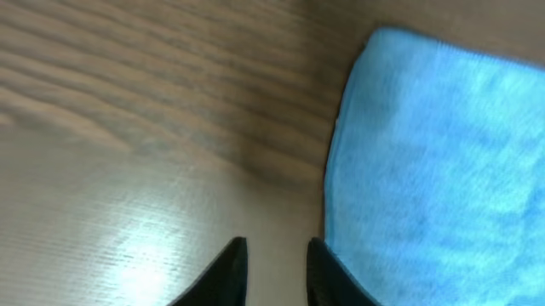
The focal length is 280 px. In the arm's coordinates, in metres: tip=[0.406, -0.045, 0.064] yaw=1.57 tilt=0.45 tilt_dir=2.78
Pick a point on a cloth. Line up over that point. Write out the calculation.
Cloth: at (436, 171)
Spot straight below the gripper: (252, 203)
Gap right in the picture ≈ 0.125 m
Gap up in the picture ≈ 0.019 m
Picture right, in the arm's axes = (cos(yaw), sin(yaw)) = (cos(1.57), sin(1.57)) = (0.001, 1.000)
Picture up, in the arm's axes = (-sin(yaw), cos(yaw)) = (-1.000, 0.001)
Move = gap right * picture right + gap up * picture up = 0.125 * (0.001, 1.000) + 0.019 * (-1.000, 0.001) = (-0.019, 0.125) m
Goal = tip + move = (0.406, -0.045) + (-0.019, 0.125) = (0.387, 0.080) m
Length of the move = sqrt((-0.019)^2 + 0.125^2) = 0.126 m
Lined up before the move (within 0.02 m)? 0.126 >= 0.02, so no
